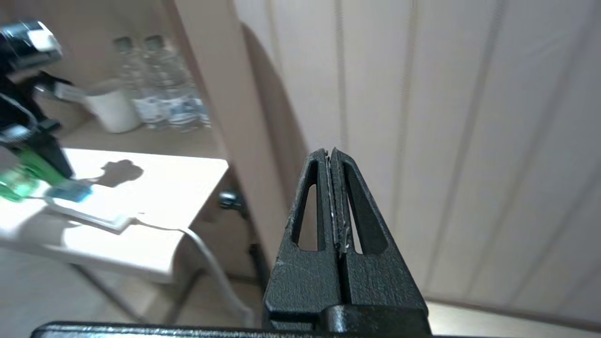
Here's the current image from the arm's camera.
What depth would a depth sensor at the camera report for the white mug at column 113, row 111? (in centimetres) Just the number. Answer: 62.1
What depth would a depth sensor at the camera report for the strip at column 88, row 208? (in centimetres) Just the number. Answer: 44.5
What depth would a depth sensor at the camera report for the point at column 138, row 305? (in centimetres) Just the number. Answer: 111.1
